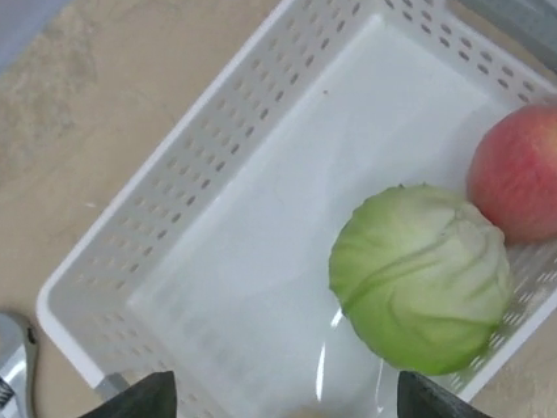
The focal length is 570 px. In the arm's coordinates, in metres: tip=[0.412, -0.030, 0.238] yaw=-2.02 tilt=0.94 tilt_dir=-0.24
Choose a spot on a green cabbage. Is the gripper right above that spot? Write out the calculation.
Green cabbage: pixel (418, 264)
Where the gripper would land: (382, 362)
Offset right in the image: about 0.029 m
Offset up in the image: about 0.047 m
Image right, in the arm's axes = (cos(yaw), sin(yaw)) = (cos(-2.02), sin(-2.02)) = (-0.434, -0.901)
Image up, in the arm's axes = (-sin(yaw), cos(yaw)) = (0.901, -0.434)
Move = offset right * image right + offset up * image up = 0.029 * (-0.434, -0.901) + 0.047 * (0.901, -0.434) = (0.030, -0.047) m
Goal = tip + move = (0.412, -0.030) + (0.030, -0.047) = (0.442, -0.077) m
Distance to move = sqrt(0.030^2 + (-0.047)^2) = 0.056 m
Lined up (within 0.02 m)? 0.056 >= 0.02, so no
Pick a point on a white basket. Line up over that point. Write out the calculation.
White basket: pixel (357, 98)
Where the gripper would land: (382, 362)
Offset right in the image: about -0.010 m
Offset up in the image: about 0.172 m
Image right, in the arm's axes = (cos(yaw), sin(yaw)) = (cos(-2.02), sin(-2.02)) = (-0.434, -0.901)
Image up, in the arm's axes = (-sin(yaw), cos(yaw)) = (0.901, -0.434)
Move = offset right * image right + offset up * image up = -0.010 * (-0.434, -0.901) + 0.172 * (0.901, -0.434) = (0.159, -0.066) m
Goal = tip + move = (0.412, -0.030) + (0.159, -0.066) = (0.571, -0.096) m
Distance to move = sqrt(0.159^2 + (-0.066)^2) = 0.172 m
Already lined up (within 0.02 m)? 0.172 >= 0.02, so no
